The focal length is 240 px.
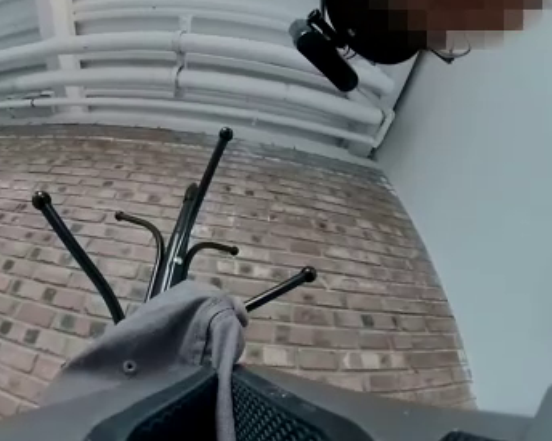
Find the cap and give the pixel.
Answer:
[161,335]

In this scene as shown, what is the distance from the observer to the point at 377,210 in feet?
3.64

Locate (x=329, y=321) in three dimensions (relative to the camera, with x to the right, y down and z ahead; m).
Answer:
(0.154, 0.271, 0.635)

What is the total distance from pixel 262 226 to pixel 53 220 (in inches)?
25.85

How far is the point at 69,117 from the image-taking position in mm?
1013

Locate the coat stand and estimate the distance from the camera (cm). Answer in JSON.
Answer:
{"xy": [182, 231], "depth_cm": 35.0}

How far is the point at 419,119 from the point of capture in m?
1.20

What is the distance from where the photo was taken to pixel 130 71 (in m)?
0.90

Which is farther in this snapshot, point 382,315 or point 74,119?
point 74,119

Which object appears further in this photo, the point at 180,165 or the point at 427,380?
the point at 180,165

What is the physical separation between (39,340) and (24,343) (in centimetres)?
4.0

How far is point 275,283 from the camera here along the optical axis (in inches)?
26.41

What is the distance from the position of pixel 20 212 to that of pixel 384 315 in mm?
1253

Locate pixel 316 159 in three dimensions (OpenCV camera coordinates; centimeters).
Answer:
(21.9, -32.1, 129.7)

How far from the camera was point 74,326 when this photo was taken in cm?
40.0

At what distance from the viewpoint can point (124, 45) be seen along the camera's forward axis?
80.9 centimetres

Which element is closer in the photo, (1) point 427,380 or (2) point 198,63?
(1) point 427,380

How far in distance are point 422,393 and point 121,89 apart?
5.567 feet

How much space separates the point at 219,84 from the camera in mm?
992
